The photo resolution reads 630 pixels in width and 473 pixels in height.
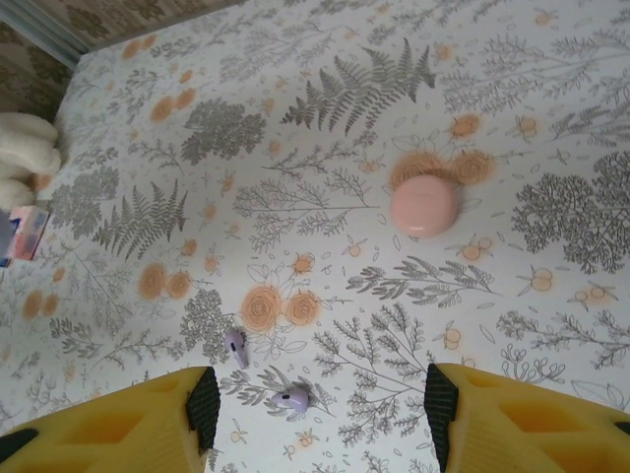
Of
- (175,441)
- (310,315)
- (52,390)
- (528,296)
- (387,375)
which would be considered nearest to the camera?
(175,441)

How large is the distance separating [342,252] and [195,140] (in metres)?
0.249

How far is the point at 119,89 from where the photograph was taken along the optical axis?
58.0 centimetres

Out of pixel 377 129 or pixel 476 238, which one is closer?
pixel 476 238

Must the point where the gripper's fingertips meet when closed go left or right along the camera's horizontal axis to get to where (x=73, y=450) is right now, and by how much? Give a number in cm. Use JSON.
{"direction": "left", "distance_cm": 3.8}

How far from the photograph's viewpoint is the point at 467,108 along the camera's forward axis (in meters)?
0.313

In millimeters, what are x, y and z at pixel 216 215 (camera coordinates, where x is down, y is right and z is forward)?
(-22, -106, 400)

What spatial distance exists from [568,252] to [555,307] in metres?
0.037

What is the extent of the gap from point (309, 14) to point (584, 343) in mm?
419

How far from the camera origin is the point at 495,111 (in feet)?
0.987

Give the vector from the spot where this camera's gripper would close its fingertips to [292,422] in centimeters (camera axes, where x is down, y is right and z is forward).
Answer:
(10.6, -2.0, 19.8)

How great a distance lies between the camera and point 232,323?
1.136ft

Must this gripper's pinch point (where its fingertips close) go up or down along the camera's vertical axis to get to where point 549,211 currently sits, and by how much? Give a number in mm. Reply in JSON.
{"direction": "up", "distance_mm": 53}

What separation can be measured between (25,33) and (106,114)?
270mm

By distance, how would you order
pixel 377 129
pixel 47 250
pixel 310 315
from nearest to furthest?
pixel 310 315
pixel 377 129
pixel 47 250

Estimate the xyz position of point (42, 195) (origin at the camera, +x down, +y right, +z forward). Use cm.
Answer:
(-6.2, -41.8, 57.7)

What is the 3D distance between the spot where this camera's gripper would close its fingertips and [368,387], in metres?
0.199

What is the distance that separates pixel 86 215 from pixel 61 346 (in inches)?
6.66

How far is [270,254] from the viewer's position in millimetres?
352

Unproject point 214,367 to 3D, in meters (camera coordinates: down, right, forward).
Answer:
(0.116, -0.092, 0.339)

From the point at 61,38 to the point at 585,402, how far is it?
0.899 m

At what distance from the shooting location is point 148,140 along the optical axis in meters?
0.499

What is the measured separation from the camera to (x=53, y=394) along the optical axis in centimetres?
42.1

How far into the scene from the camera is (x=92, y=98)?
60.9cm

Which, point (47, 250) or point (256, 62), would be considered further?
point (47, 250)

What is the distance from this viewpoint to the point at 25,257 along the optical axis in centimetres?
52.2

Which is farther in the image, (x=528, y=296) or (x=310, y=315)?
(x=310, y=315)
